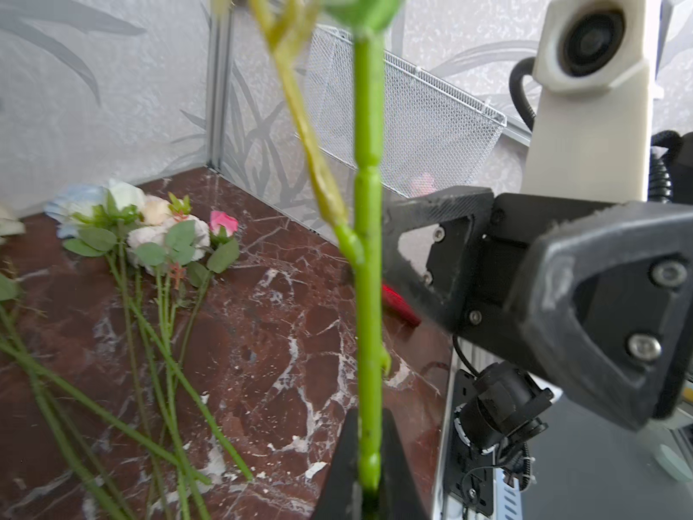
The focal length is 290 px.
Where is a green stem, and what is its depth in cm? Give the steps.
Position in the image: (140, 316)
Edge pixels: (133, 307), (250, 480)
Apparent size = √((250 - 133)² + (480 - 307)²) = 209 px
Actual size ≈ 25.7 cm
Depth = focal length × actual size / apparent size = 290 × 25.7 / 209 = 35.7 cm
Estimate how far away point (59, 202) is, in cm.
43.1
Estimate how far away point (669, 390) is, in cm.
9.8
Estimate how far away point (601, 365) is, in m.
0.074
